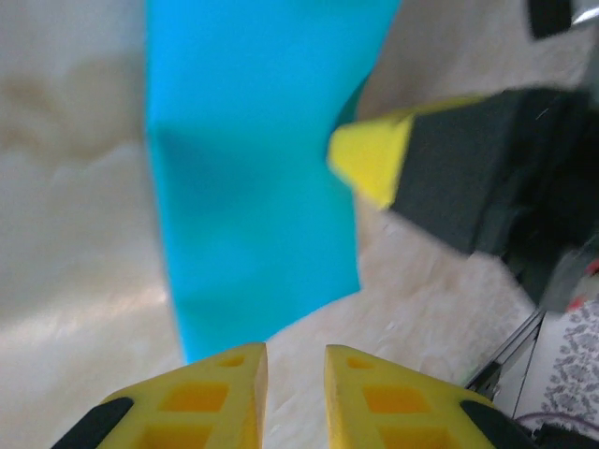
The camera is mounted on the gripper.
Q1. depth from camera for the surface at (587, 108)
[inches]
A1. about 4.7 in

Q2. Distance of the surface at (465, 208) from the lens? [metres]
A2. about 0.129 m

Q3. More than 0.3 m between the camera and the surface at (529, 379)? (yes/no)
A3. yes

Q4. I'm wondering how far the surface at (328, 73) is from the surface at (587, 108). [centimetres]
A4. about 9.0 cm

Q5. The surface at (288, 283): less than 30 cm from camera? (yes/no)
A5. yes

